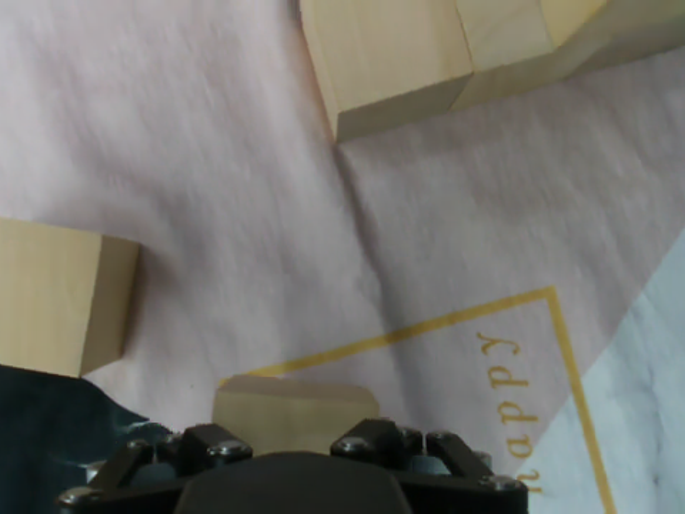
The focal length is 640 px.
Question: Let me know the depth of point [139, 334]. Answer in inches.
Answer: around 12.5 inches

Question: Give me the direct distance from point [580, 162] to point [139, 334]. Answer in inches.
Answer: around 9.3 inches

Question: Depth reading at point [381, 164]? Answer in inches.
Answer: around 12.8 inches

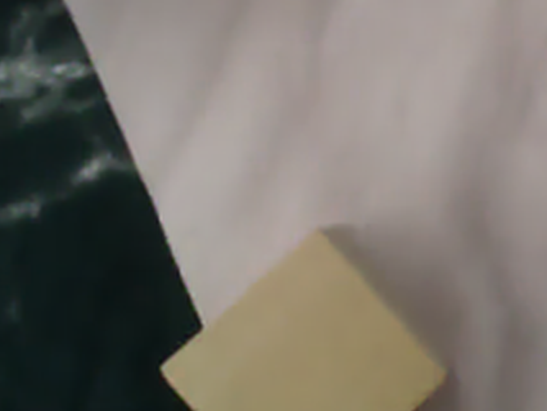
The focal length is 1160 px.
Question: Let me know the depth of point [545, 381]. Answer in inches.
Answer: around 15.2 inches

Question: Give me the direct distance from point [543, 24] to point [520, 288]. Answer in inches.
Answer: around 3.6 inches

Question: Depth reading at point [460, 237]? Answer in inches.
Answer: around 15.4 inches

